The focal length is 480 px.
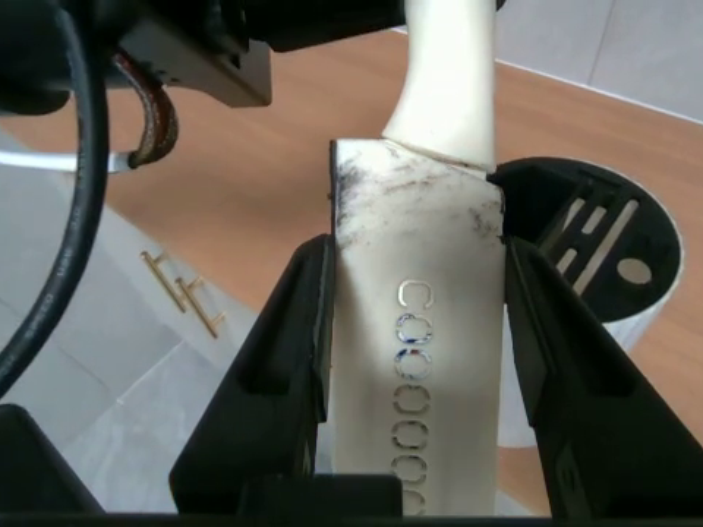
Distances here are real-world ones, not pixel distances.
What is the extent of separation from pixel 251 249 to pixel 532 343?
551 mm

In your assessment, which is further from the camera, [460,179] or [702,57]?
[702,57]

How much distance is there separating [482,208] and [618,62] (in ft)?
2.35

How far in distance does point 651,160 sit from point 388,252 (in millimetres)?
662

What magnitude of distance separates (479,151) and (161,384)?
1.52 metres

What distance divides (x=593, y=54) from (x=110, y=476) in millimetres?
1510

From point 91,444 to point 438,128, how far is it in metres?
1.56

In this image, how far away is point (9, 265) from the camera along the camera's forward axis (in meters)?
0.98

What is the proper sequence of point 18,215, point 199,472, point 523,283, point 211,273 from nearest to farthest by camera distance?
1. point 199,472
2. point 523,283
3. point 211,273
4. point 18,215

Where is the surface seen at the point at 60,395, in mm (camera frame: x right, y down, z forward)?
(-715, 328, 1226)

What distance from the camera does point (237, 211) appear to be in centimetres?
67.8

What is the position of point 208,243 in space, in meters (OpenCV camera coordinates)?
(-0.187, -0.026, 0.644)

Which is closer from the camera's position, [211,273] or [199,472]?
[199,472]

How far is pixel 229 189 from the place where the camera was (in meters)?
0.71

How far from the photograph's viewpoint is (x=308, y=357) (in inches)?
3.86

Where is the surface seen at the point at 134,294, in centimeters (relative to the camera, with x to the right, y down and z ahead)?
(-53.5, 7.8, 122.1)

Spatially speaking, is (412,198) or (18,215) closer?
(412,198)

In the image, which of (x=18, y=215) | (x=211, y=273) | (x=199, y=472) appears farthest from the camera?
(x=18, y=215)

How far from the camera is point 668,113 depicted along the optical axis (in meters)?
0.69

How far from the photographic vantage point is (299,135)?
77.8 centimetres

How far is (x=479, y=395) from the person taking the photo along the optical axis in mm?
131

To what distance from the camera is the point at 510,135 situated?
68.6cm

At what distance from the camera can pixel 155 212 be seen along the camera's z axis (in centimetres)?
70.3
